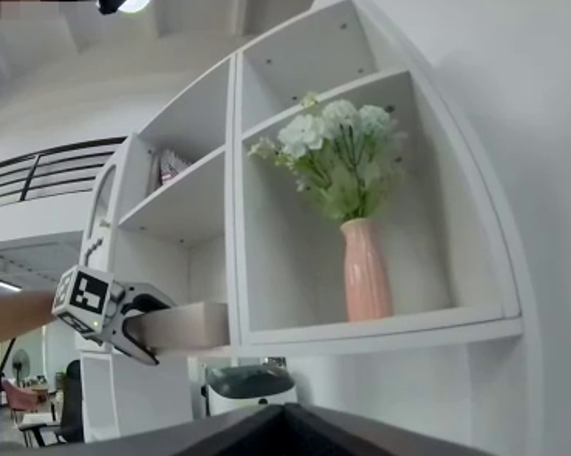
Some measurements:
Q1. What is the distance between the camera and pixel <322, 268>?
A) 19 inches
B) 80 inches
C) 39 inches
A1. A

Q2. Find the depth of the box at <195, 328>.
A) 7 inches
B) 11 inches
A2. B

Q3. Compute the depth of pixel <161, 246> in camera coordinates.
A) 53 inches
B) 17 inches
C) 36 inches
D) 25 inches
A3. D

